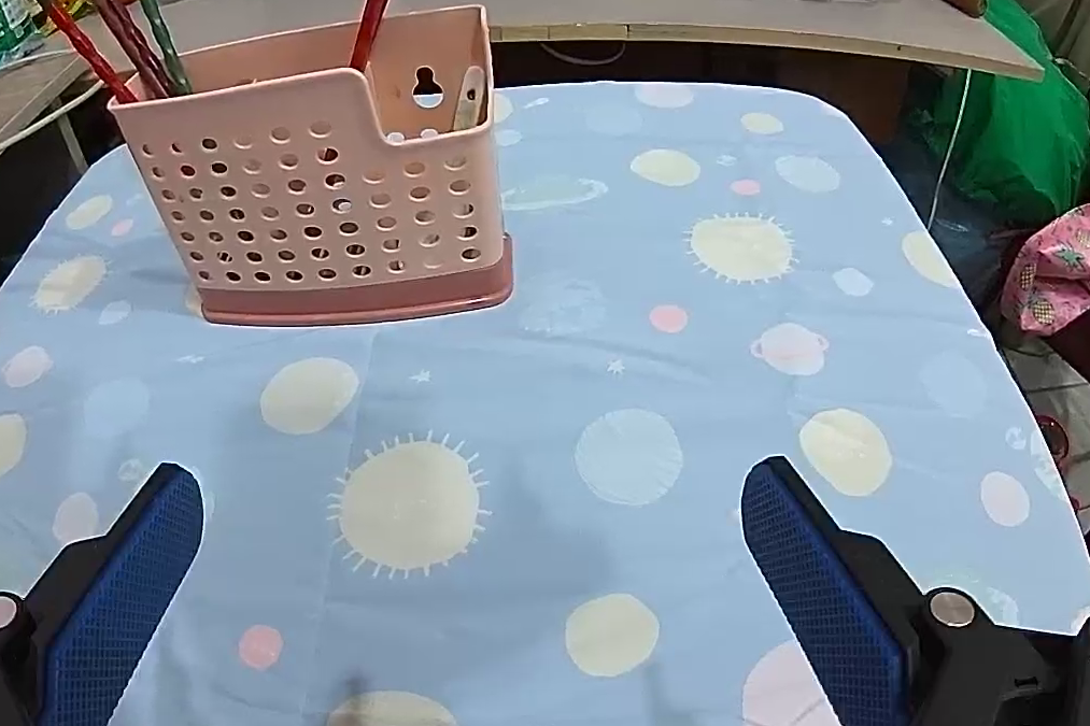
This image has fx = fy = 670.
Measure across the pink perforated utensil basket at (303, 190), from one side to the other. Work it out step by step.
Actual span ~ 15.8 cm
Edge pixels: (295, 30), (330, 323)
Apparent span = sqrt((330 - 295)**2 + (323 - 30)**2) = 295 px
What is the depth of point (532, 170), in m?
0.445
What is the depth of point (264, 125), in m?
0.281
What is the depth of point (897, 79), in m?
0.650
